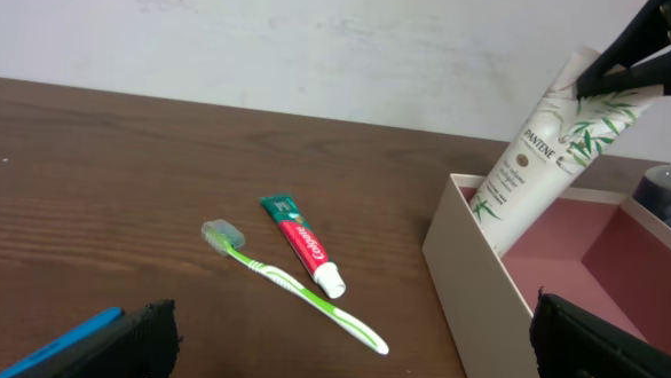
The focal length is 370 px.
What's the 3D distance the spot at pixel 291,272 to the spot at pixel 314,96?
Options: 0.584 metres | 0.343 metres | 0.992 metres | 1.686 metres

0.343 metres

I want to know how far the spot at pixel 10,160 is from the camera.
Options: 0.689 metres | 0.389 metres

0.389 metres

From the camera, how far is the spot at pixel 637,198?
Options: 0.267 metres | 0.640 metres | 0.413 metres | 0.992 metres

0.413 metres

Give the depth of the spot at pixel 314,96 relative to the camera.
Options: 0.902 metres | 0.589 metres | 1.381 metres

0.589 metres

